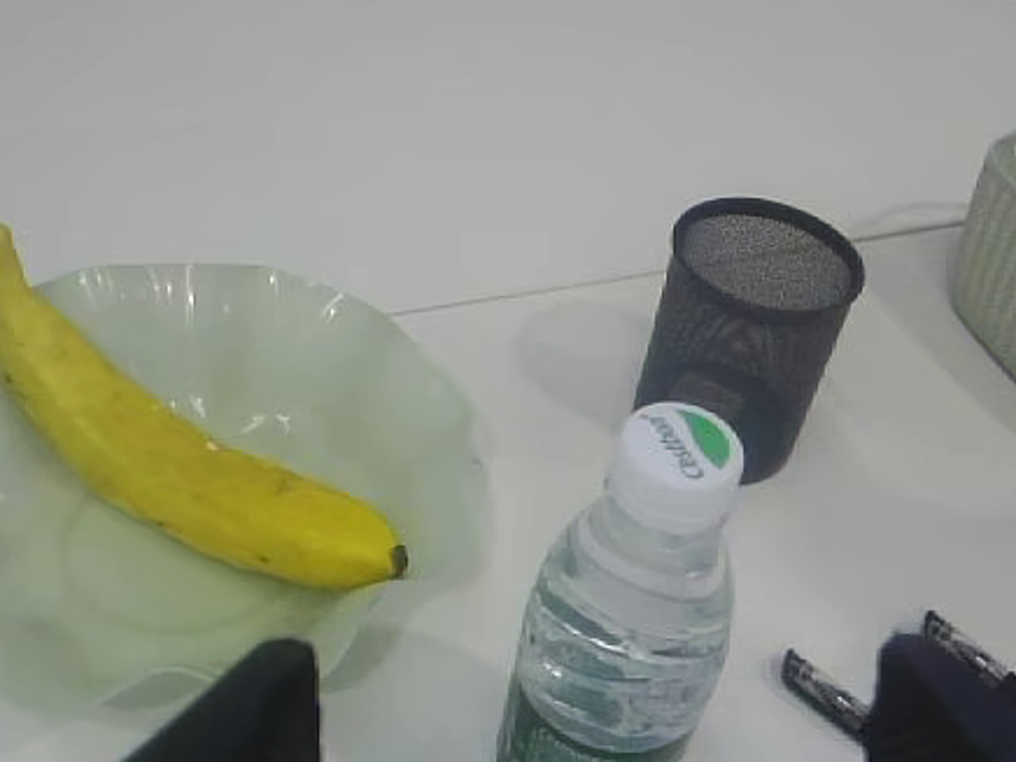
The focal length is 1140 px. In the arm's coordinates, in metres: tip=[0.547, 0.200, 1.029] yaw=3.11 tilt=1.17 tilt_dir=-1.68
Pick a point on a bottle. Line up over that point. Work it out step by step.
Bottle: at (623, 651)
Going straight down, the gripper lands: below the image
Error right in the image ~ 0.037 m
Error up in the image ~ 0.109 m
Image right, in the arm's axes = (cos(yaw), sin(yaw)) = (cos(3.11), sin(3.11)) = (-1.000, 0.032)
Image up, in the arm's axes = (-sin(yaw), cos(yaw)) = (-0.032, -1.000)
Move = error right * image right + error up * image up = 0.037 * (-1.000, 0.032) + 0.109 * (-0.032, -1.000) = (-0.040, -0.108) m
New position = tip + move = (0.547, 0.200) + (-0.040, -0.108) = (0.507, 0.092) m
Distance to move = sqrt((-0.040)**2 + (-0.108)**2) = 0.115 m
Lined up to begin with (within 0.02 m)? 0.115 >= 0.02, so no
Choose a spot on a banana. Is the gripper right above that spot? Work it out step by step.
Banana: at (243, 511)
Going straight down, the gripper lands: below the image
Error right in the image ~ -0.085 m
Error up in the image ~ 0.209 m
Image right, in the arm's axes = (cos(yaw), sin(yaw)) = (cos(3.11), sin(3.11)) = (-1.000, 0.032)
Image up, in the arm's axes = (-sin(yaw), cos(yaw)) = (-0.032, -1.000)
Move = error right * image right + error up * image up = -0.085 * (-1.000, 0.032) + 0.209 * (-0.032, -1.000) = (0.078, -0.212) m
New position = tip + move = (0.547, 0.200) + (0.078, -0.212) = (0.625, -0.012) m
Distance to move = sqrt(0.078**2 + (-0.212)**2) = 0.226 m
Lined up (within 0.02 m)? 0.226 >= 0.02, so no
